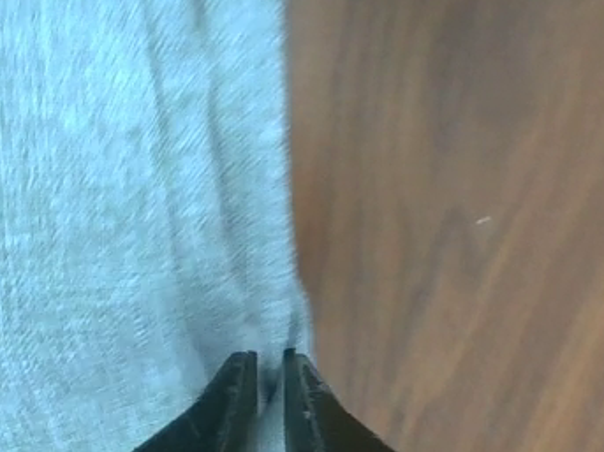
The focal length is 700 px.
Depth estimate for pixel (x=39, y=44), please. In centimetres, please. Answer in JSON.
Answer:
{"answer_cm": 15.0}
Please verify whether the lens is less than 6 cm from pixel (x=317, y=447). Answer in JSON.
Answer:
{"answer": false}
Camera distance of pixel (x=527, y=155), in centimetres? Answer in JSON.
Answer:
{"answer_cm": 18.7}
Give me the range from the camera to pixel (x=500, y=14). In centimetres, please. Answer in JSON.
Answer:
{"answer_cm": 17.6}
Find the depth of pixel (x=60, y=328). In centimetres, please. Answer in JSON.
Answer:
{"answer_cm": 17.0}
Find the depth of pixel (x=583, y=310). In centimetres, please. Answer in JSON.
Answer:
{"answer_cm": 20.4}
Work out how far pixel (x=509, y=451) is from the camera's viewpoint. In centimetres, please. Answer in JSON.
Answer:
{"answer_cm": 21.2}
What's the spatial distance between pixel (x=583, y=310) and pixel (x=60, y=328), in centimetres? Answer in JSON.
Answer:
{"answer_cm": 14.7}
